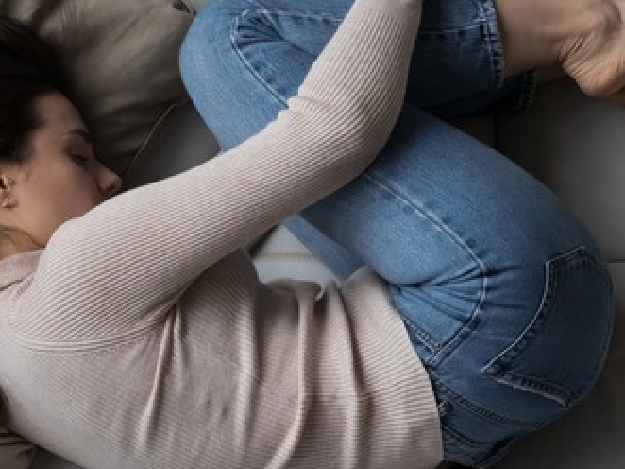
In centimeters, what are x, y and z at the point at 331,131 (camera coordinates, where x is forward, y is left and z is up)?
(168, -2, 11)

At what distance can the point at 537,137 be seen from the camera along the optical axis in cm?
199

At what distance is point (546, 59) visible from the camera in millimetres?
1905

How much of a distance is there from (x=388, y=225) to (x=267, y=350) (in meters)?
0.20

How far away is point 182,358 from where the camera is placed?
1.70m

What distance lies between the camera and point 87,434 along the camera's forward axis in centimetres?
173

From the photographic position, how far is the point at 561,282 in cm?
171

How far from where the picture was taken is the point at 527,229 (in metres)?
1.71

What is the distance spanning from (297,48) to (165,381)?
0.44 m

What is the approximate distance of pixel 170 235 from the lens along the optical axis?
1.62 metres

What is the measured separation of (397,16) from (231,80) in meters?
0.21

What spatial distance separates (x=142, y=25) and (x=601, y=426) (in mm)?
766

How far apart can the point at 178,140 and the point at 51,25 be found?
0.22 m

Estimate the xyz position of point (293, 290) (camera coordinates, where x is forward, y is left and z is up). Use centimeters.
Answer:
(187, 2, -7)

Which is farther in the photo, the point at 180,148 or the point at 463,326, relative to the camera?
the point at 180,148

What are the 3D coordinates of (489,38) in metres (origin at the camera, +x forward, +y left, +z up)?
(1.88, -0.22, 0.24)

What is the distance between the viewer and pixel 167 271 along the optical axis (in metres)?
1.63

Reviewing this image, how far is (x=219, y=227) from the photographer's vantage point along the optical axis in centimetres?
163

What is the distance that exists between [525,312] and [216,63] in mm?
478
